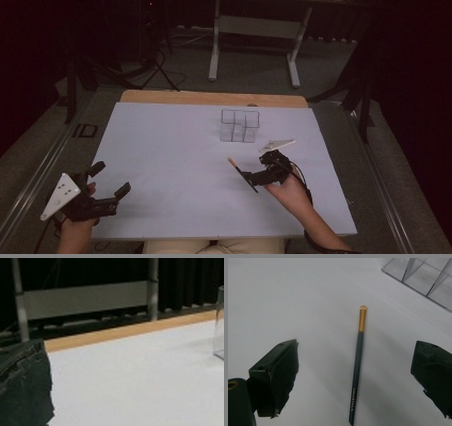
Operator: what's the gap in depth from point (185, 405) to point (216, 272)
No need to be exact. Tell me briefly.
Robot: by 7 ft
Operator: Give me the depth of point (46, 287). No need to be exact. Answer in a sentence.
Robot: It's about 7 ft away.
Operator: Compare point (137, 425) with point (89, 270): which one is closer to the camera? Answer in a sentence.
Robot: It's point (137, 425).
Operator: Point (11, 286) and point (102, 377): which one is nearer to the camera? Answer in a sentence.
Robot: I'd say point (102, 377).
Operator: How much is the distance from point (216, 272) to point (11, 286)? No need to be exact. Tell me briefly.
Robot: Approximately 5 ft.
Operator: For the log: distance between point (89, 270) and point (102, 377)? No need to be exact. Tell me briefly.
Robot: Just about 6 ft.
